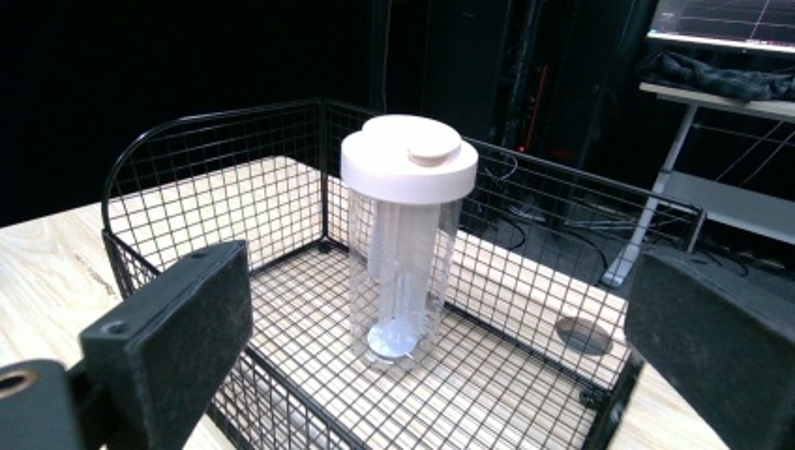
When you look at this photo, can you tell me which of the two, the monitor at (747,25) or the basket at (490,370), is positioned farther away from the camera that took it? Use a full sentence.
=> Checking the monitor at (747,25) against the basket at (490,370), the farther from the camera turns out to be the monitor.
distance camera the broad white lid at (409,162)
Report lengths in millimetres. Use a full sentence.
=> Seen from the camera, the broad white lid at (409,162) lies at a depth of 227 millimetres.
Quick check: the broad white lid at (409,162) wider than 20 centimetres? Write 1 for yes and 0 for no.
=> 0
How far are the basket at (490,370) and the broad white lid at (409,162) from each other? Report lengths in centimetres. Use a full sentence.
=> Between the basket at (490,370) and the broad white lid at (409,162), the distance is 19.2 centimetres.
